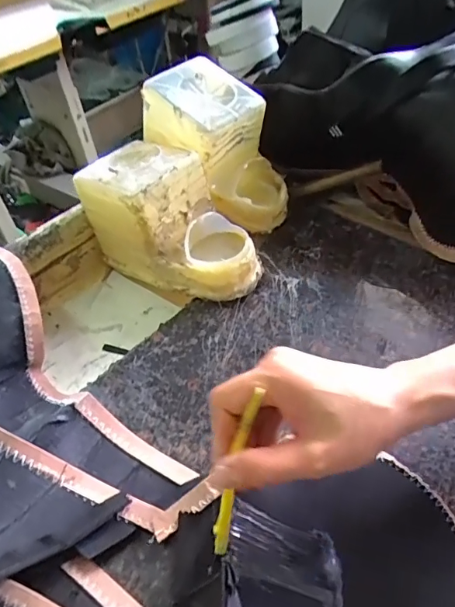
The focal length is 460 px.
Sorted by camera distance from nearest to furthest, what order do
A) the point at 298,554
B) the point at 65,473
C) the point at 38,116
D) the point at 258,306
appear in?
the point at 298,554 → the point at 65,473 → the point at 258,306 → the point at 38,116

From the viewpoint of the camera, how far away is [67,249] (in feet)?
1.797

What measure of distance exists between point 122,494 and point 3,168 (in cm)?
167.4

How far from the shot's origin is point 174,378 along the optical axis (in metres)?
0.429

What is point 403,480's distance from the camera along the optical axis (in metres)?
0.333

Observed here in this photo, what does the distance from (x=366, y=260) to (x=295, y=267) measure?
0.249 feet

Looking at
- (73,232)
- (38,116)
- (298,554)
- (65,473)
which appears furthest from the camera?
(38,116)

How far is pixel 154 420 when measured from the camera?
40.1 cm

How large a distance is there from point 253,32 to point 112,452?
559 mm

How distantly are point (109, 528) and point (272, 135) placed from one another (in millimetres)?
463

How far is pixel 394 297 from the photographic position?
46.4cm

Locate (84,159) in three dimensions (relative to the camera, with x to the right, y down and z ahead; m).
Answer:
(-0.519, -0.522, 1.682)

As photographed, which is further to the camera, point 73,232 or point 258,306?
point 73,232

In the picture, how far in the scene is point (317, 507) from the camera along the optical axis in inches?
13.08

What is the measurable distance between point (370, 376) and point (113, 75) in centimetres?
268.4

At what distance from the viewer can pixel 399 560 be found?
0.946 ft

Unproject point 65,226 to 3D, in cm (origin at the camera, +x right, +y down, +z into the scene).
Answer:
(-18.7, -8.9, 53.5)

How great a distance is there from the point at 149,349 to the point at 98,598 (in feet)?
0.688

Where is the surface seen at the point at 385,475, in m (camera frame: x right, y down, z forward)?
(0.115, 0.126, 0.339)

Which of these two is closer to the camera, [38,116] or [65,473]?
[65,473]

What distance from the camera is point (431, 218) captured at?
1.834 feet

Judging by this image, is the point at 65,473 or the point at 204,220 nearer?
the point at 65,473

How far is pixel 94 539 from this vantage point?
32.7cm
